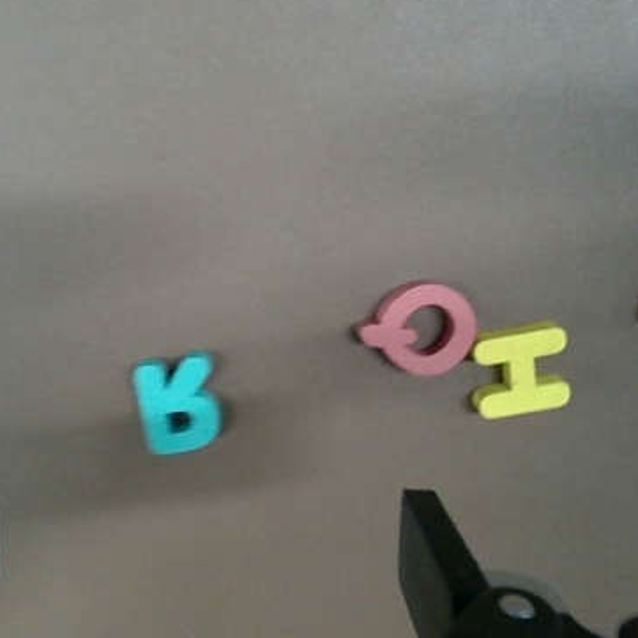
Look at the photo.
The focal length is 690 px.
Q: To put the pink letter at column 421, row 329 where the teal letter at column 179, row 403 is, should it go right or left in the photo?
[A] right [B] left
A: B
Q: Which vertical direction, in this photo, should the gripper move to close the distance between itself and the pink letter at column 421, row 329?
[A] down [B] up
A: B
